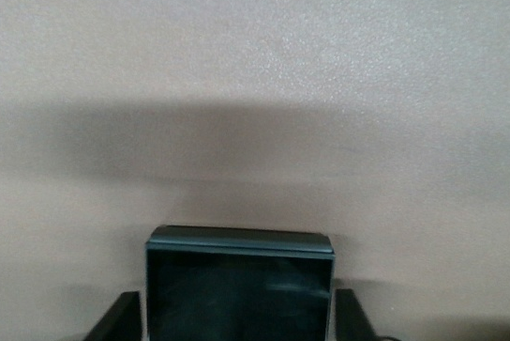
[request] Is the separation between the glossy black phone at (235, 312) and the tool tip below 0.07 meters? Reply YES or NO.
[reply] YES
